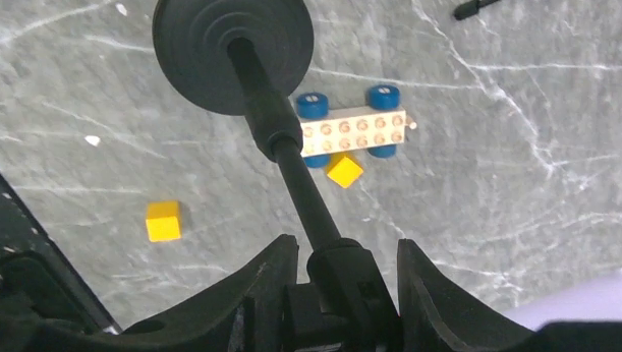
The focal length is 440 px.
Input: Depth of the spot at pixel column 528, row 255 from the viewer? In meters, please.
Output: around 0.571m
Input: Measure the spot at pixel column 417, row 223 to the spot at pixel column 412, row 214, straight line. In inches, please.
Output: around 0.6in
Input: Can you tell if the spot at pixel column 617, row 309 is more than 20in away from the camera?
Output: yes
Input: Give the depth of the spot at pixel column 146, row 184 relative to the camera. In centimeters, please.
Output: around 40.1cm
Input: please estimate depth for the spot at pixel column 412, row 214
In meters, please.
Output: around 0.485m
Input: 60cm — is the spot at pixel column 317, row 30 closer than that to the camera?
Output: yes
